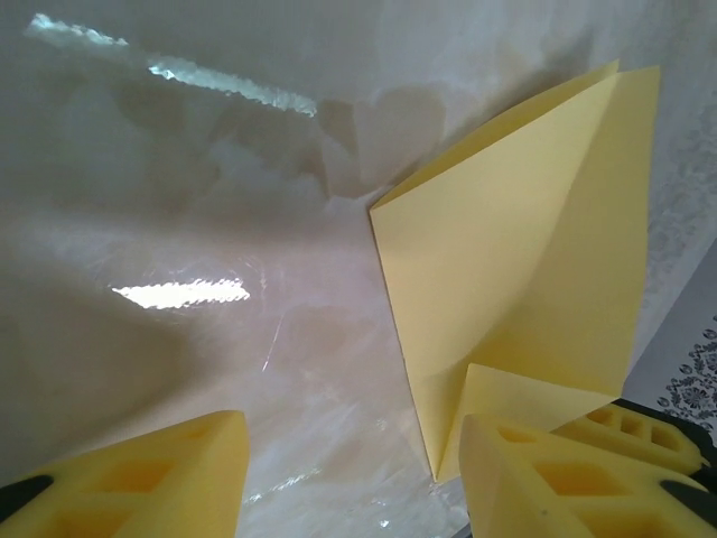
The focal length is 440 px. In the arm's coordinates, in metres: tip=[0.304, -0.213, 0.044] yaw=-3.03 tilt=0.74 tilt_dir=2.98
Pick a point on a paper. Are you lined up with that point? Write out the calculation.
Paper: pixel (484, 352)
Spot straight below the gripper: (276, 354)
Gap right in the picture ≈ 0.091 m
Gap up in the picture ≈ -0.053 m
Picture right, in the arm's axes = (cos(yaw), sin(yaw)) = (cos(-3.03), sin(-3.03)) = (-0.994, -0.111)
Picture up, in the arm's axes = (-sin(yaw), cos(yaw)) = (0.111, -0.994)
Move = gap right × picture right + gap up × picture up = 0.091 × (-0.994, -0.111) + (-0.053) × (0.111, -0.994) = (-0.096, 0.043) m
New position = tip + move = (0.304, -0.213) + (-0.096, 0.043) = (0.208, -0.170) m
Length of the move = √((-0.096)² + 0.043²) = 0.105 m
Lined up (within 0.02 m)? 0.105 ≥ 0.02, so no
